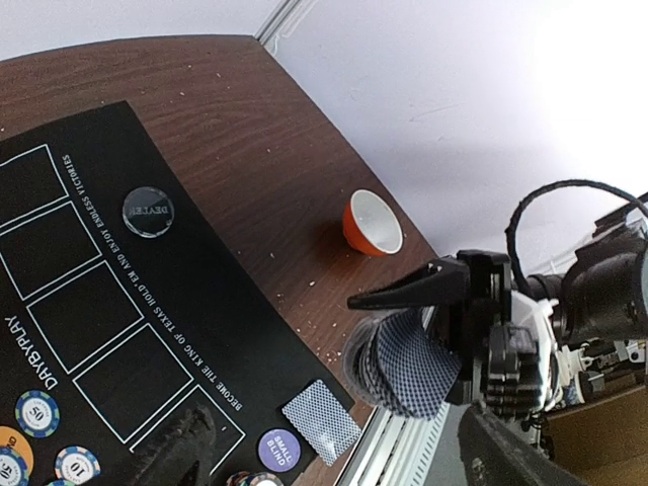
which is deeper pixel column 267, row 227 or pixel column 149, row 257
pixel column 267, row 227

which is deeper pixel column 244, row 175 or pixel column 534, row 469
pixel column 244, row 175

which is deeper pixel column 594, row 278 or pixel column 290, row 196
pixel column 290, row 196

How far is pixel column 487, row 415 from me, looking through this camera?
7.7 cm

